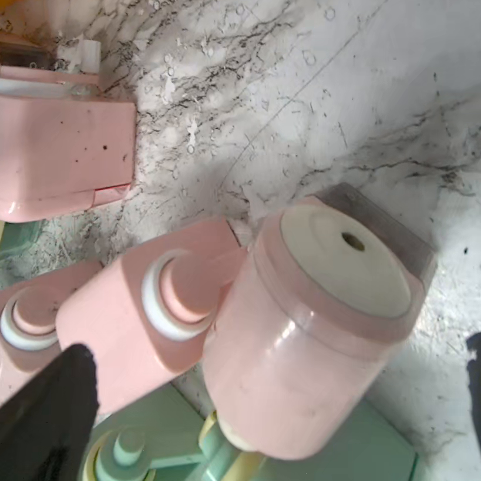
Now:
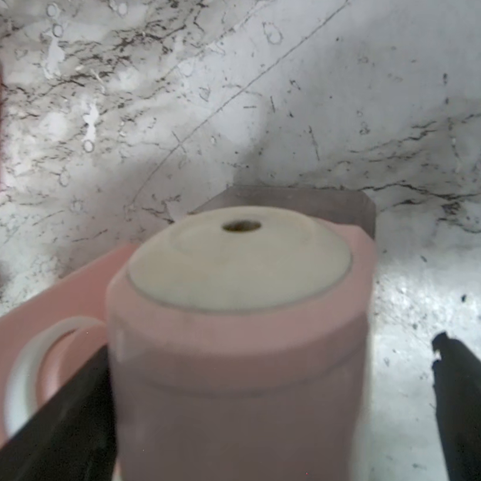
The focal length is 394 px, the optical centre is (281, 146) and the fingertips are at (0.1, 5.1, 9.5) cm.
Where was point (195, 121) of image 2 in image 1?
[259, 125]
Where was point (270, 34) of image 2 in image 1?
[307, 58]
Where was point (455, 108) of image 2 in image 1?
[445, 98]
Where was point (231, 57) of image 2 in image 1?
[282, 77]
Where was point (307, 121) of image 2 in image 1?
[336, 119]
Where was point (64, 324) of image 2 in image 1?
[173, 252]
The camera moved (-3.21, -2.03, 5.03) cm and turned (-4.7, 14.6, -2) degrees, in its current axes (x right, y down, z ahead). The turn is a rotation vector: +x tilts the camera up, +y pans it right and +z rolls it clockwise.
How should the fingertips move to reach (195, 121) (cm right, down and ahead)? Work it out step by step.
In image 1: (259, 125)
Lens distortion: small
With the camera's turn undone = (259, 125) rotated by (4.7, -14.6, 2) degrees = (155, 88)
Shift in x = 155 − 195 = -40 px
Pixels from centre = 155 − 281 = -126 px
Depth = (focal length × move right − pixels from centre × move ahead) ÷ shift = (394 × (-3.21) − (-126) × 5.03) ÷ (-40) = (-1264.74 − (-633.78)) ÷ (-40) = -630.96 ÷ (-40) = 15.8 cm
Right of the camera = (x − centre x) × depth ÷ focal length = (195 − 281) × 15.8 ÷ 394 = -3.4 cm
Down from the camera = (y − centre y) × depth ÷ focal length = (121 − 146) × 15.8 ÷ 394 = -1.0 cm
Offset = (right, down, depth) − fingertips = (-3.4, -1.0, 15.8) − (0.1, 5.1, 9.5) = (-3.5, -6.1, 6.3) cm
Between the fingers? no
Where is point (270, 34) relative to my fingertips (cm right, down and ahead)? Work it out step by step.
In image 1: (307, 58)
Lens distortion: small
With the camera's turn undone = (307, 58) rotated by (4.7, -14.6, 2) degrees = (209, 21)
Shift in x = 209 − 270 = -61 px
Pixels from centre = 209 − 281 = -72 px
Depth = (focal length × move right − pixels from centre × move ahead) ÷ shift = (394 × (-3.21) − (-72) × 5.03) ÷ (-61) = (-1264.74 − (-362.16)) ÷ (-61) = -902.58 ÷ (-61) = 14.8 cm
Right of the camera ≈ -0.4 cm
Down from the camera ≈ -3.9 cm
Offset = (right, down, depth) − fingertips = (-0.4, -3.9, 14.8) − (0.1, 5.1, 9.5) = (-0.5, -9.0, 5.3) cm
Between the fingers? no
